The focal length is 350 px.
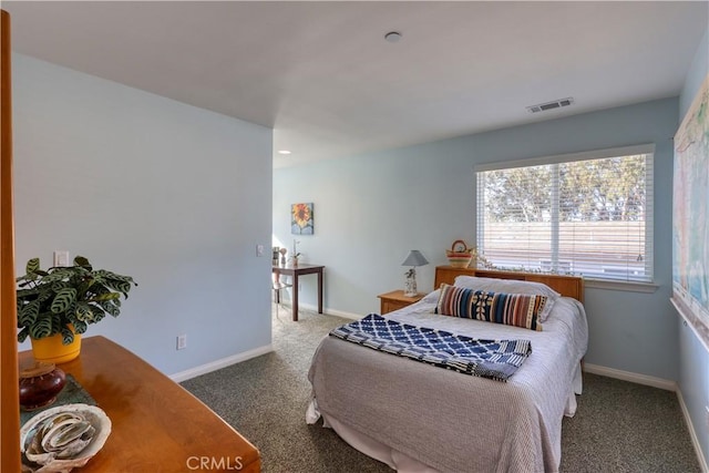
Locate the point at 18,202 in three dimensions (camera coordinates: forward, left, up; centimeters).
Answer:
(220, 213, 22)

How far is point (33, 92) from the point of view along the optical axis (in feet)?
7.42

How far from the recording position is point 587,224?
321 cm

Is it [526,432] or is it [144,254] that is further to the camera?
[144,254]

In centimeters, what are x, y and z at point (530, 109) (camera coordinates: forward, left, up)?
(310, -157, 114)

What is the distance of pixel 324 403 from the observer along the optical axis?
222 cm

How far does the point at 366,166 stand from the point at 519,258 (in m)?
2.37

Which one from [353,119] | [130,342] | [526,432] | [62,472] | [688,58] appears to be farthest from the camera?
[353,119]

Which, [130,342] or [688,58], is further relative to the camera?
[130,342]

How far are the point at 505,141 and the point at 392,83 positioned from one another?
1.72 metres

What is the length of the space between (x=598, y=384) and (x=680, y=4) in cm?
272

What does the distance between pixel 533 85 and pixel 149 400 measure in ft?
9.87

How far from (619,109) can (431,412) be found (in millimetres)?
3089

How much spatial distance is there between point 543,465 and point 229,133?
343 cm

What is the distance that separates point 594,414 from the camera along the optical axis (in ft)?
8.01

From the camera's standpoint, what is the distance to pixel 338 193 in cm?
527

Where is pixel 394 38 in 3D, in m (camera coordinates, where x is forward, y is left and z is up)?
(1.97, -0.23, 1.13)

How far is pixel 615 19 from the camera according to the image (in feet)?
5.91

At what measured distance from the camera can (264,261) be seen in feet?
12.1

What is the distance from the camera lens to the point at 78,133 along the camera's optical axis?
8.08ft

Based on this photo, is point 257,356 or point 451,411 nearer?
point 451,411

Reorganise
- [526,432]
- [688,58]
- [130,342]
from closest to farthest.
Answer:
1. [526,432]
2. [688,58]
3. [130,342]

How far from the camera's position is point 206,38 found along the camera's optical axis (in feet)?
6.55
